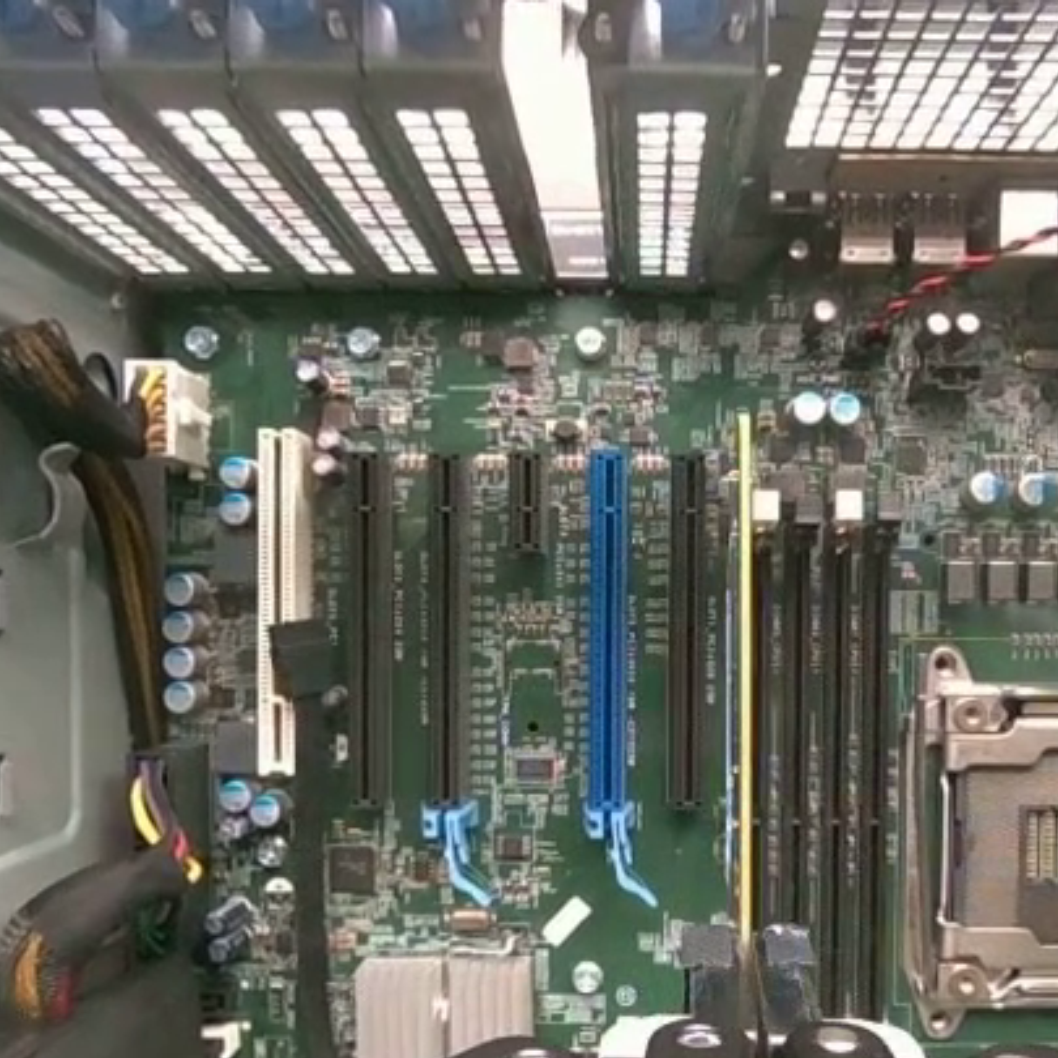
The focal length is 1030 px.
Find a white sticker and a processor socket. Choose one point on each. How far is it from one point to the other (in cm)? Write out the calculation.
White sticker: pixel (573, 913), depth ≈ 27.1 cm
Processor socket: pixel (1048, 808), depth ≈ 26.9 cm
Offset in the image plane ≈ 12.8 cm
Depth offset = 27.1 − 26.9 = 0.2 cm
Total distance = √(offset in the image plane² + depth offset²) = √(12.8² + 0.2²) = 12.8 cm
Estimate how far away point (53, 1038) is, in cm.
19.1
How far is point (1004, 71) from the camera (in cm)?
19.8
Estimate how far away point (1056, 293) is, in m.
0.25
